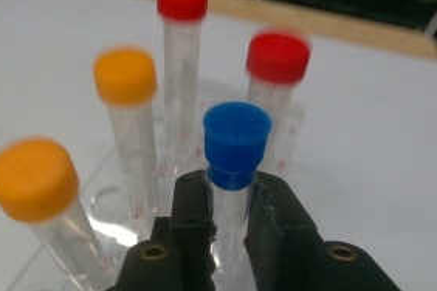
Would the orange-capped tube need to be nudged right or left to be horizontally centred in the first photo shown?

Right.

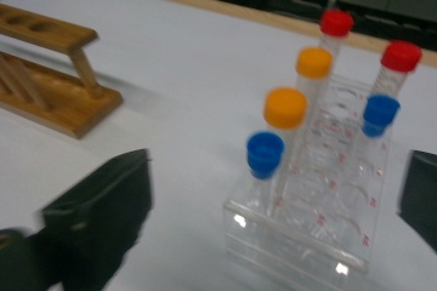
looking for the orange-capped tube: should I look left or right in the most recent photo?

Right.

